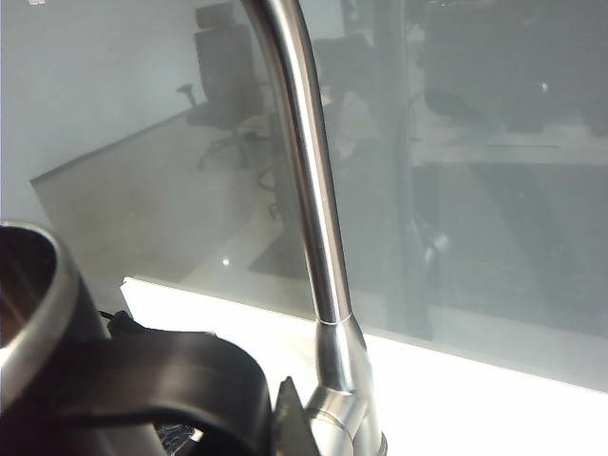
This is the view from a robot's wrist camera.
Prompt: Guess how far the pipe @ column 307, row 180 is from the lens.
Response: 24.4 cm or so.

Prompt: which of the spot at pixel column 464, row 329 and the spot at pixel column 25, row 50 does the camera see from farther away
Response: Looks like the spot at pixel column 25, row 50.

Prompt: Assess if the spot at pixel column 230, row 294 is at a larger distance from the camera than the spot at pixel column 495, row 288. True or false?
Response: True.

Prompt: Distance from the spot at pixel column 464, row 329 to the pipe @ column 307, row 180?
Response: 18.3 cm or so.

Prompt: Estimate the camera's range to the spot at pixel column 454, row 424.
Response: Depth: 35.9 cm.

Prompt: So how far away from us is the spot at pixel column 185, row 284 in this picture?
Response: Estimated at 47.5 cm.

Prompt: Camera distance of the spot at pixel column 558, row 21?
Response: I'd say 21.2 cm.

